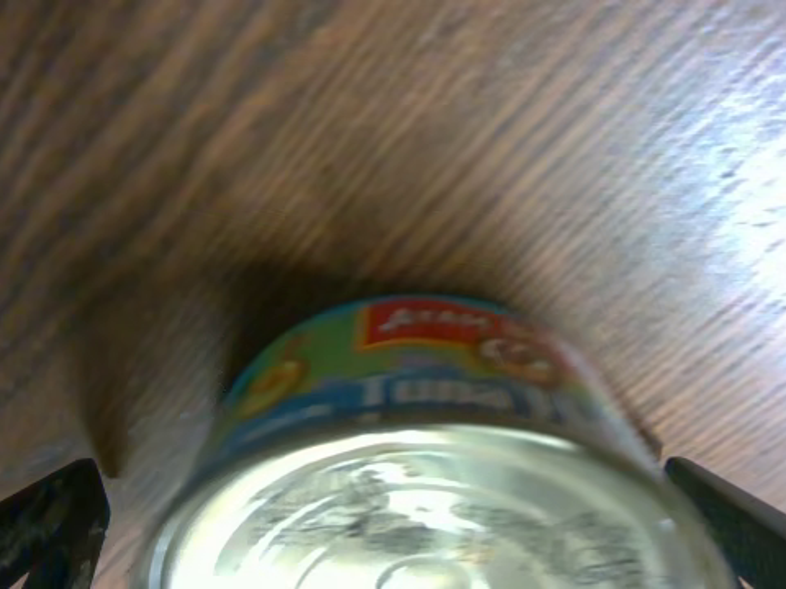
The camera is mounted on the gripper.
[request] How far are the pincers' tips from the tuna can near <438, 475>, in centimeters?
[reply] about 3.6 centimeters
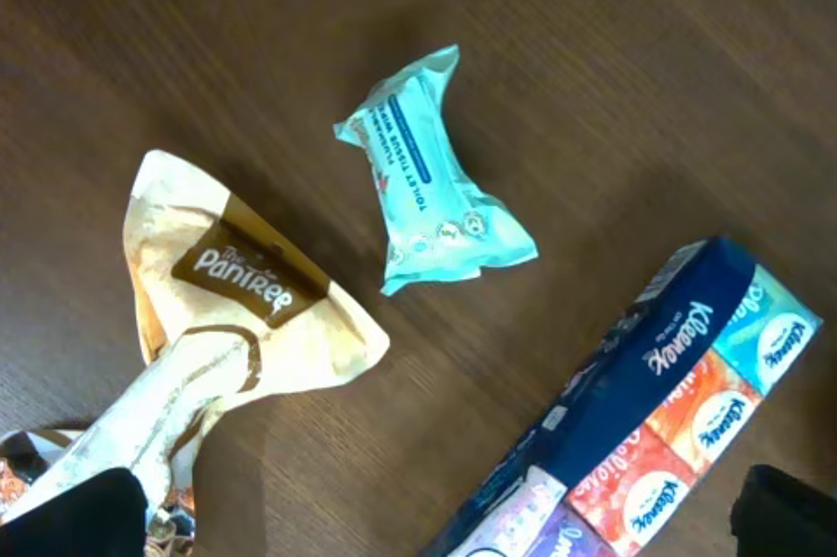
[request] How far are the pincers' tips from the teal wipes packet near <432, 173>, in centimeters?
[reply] about 21.0 centimeters
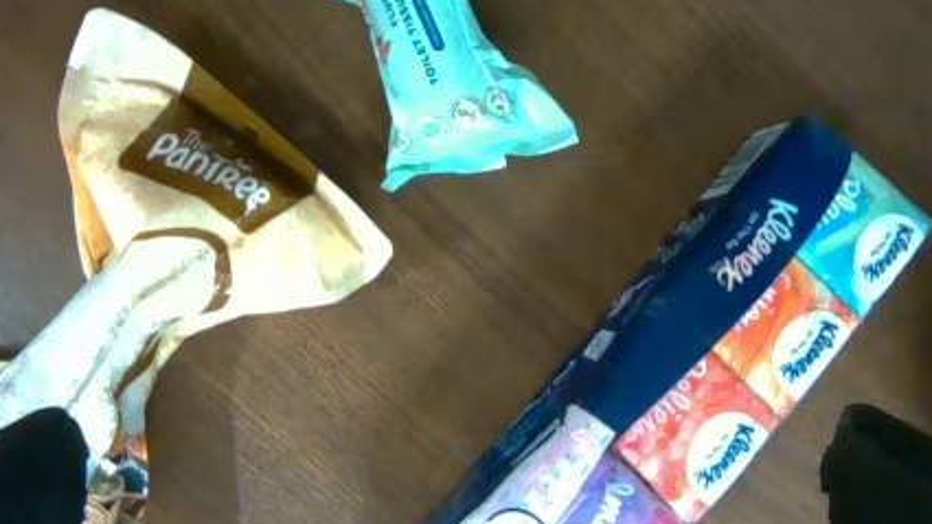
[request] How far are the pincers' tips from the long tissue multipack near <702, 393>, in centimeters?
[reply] about 20.2 centimeters
